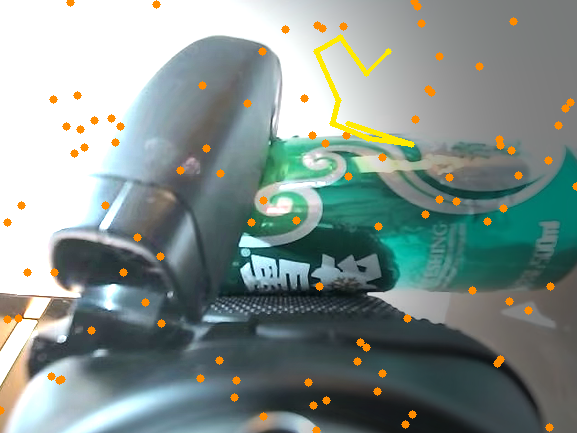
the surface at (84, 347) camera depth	1.9 in.
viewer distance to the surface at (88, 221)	1.8 in.
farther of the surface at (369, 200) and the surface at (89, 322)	The surface at (369, 200).
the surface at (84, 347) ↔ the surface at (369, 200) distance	2.8 in.
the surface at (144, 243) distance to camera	1.8 in.
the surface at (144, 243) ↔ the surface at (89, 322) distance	0.8 in.
